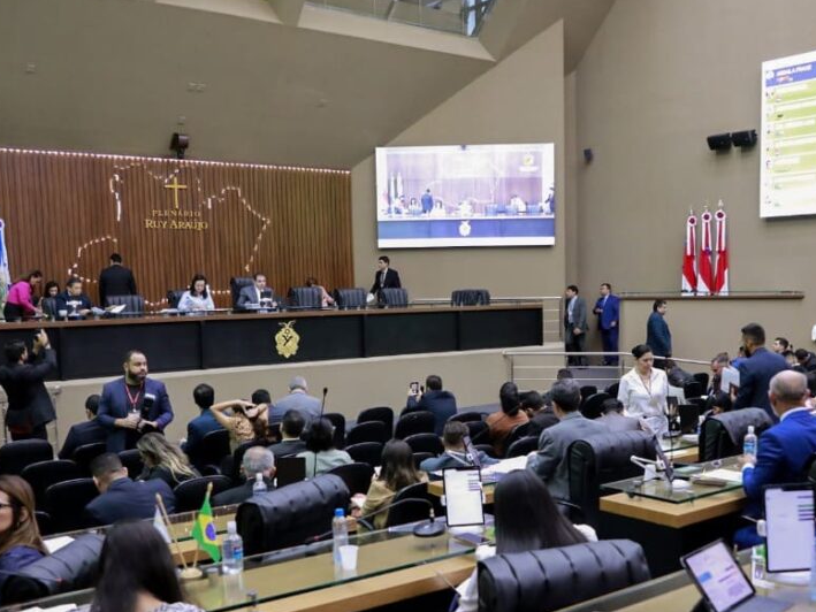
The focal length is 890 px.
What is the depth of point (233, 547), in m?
3.14
